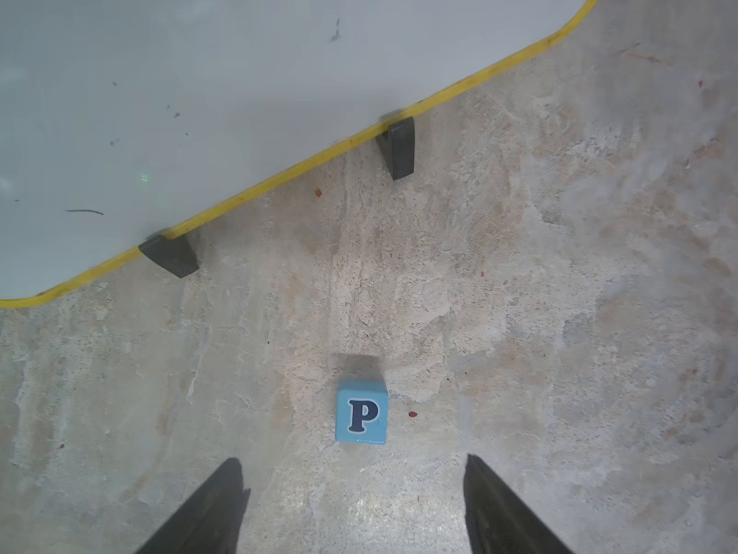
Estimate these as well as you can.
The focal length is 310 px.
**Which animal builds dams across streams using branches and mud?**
Beavers build dams across streams using branches and mud.

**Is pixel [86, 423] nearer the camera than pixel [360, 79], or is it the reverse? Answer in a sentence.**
Pixel [360, 79] is closer.

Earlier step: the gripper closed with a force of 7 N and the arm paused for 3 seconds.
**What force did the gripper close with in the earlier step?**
The gripper closed with a force of 7 N.

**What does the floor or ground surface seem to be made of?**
Stone or concrete

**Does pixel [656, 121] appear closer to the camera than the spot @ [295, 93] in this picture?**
No.

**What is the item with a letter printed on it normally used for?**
It is normally used as a toy for playing and learning letters.

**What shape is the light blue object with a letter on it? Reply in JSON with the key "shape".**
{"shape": "cube"}

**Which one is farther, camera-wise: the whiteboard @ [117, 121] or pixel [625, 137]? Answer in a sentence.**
That's pixel [625, 137].

